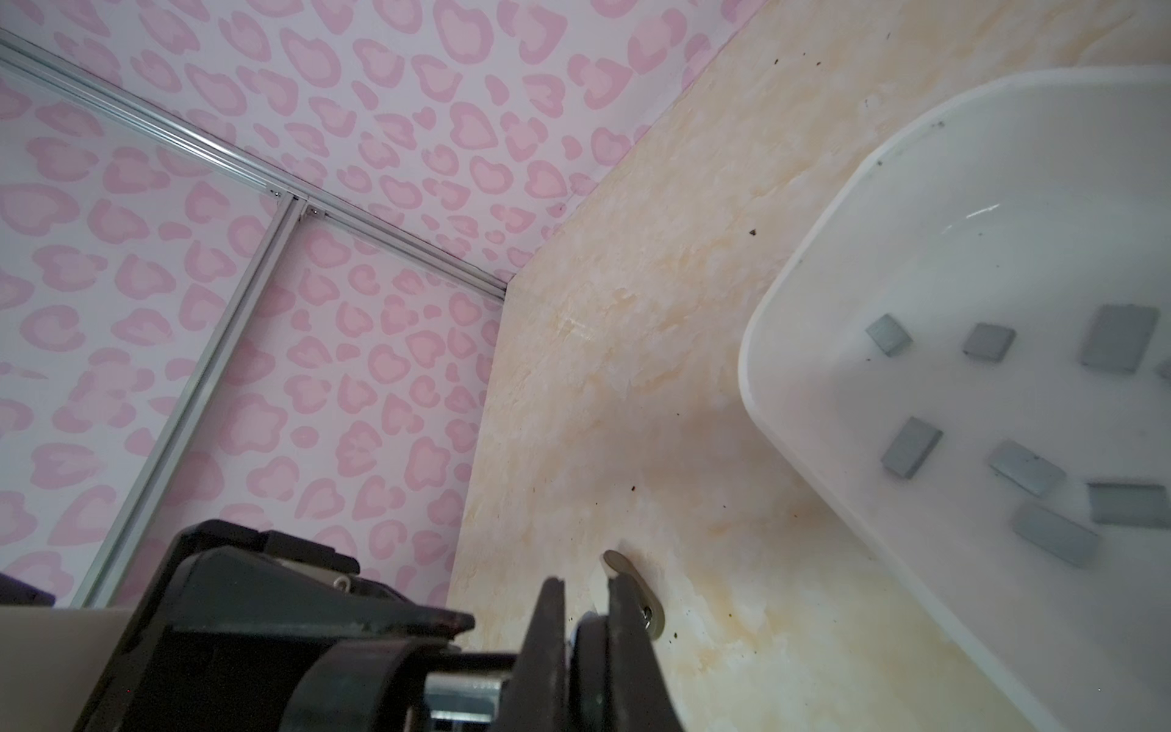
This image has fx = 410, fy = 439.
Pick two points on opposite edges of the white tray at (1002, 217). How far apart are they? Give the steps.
Actual size ≈ 19.4 cm
Edges: (955, 98), (955, 639)
Size in pixels = 639 − 98 = 541 px
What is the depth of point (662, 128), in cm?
51.2
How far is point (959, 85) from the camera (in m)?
0.24
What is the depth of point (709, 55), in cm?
48.9
